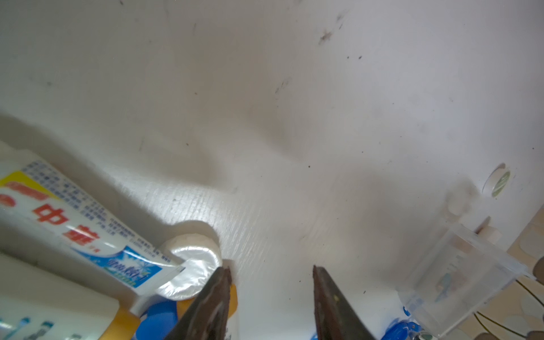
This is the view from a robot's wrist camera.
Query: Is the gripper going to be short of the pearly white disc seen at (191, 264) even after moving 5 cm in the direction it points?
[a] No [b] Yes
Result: [a] No
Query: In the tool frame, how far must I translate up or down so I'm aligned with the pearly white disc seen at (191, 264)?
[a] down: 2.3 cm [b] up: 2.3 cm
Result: [a] down: 2.3 cm
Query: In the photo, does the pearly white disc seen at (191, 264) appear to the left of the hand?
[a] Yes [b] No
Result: [a] Yes
